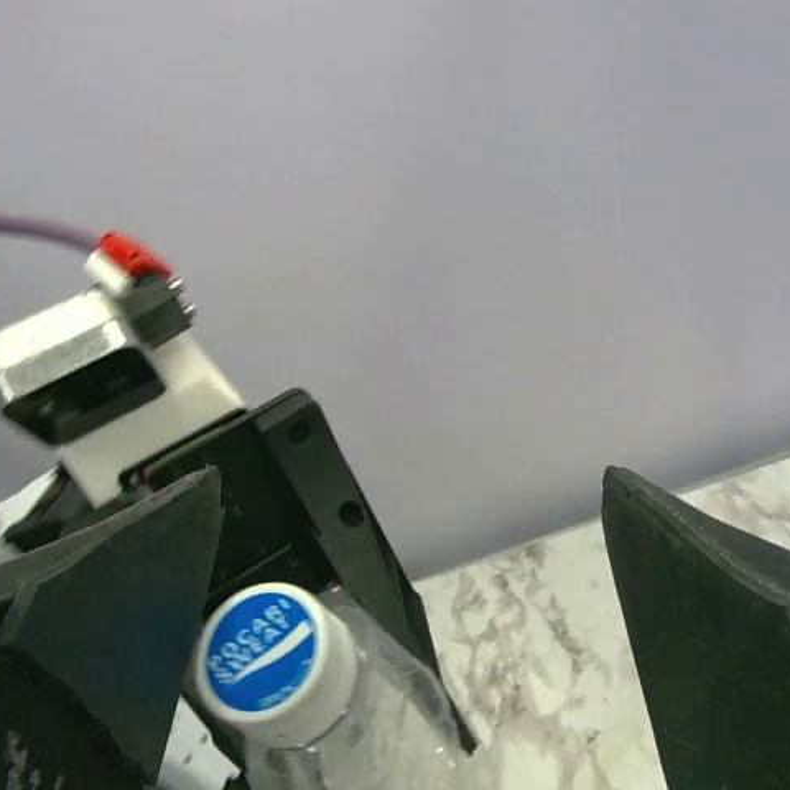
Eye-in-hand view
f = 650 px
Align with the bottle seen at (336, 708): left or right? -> left
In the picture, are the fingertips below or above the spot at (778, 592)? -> above
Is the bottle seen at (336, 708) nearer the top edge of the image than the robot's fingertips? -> no
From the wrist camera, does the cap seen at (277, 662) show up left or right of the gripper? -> left
